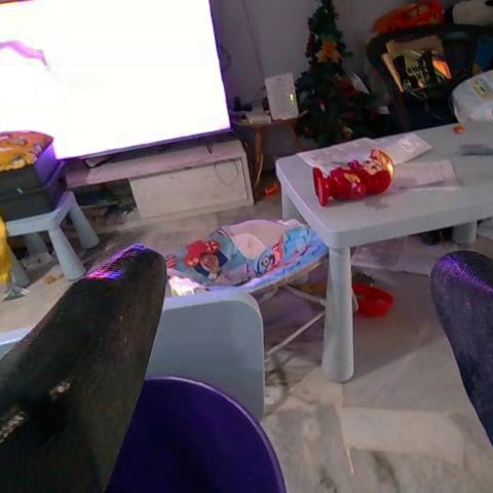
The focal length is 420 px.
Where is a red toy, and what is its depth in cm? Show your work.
Location: (365, 179)
Opposite edges: (316, 190), (392, 166)
Apparent size = √((392 - 316)² + (190 - 166)²) = 80 px
Actual size ≈ 18.1 cm
Depth = focal length · actual size / apparent size = 420 · 18.1 / 80 = 95.0 cm
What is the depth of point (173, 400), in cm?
42.0
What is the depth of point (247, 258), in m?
1.328
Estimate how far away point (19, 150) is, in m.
1.539
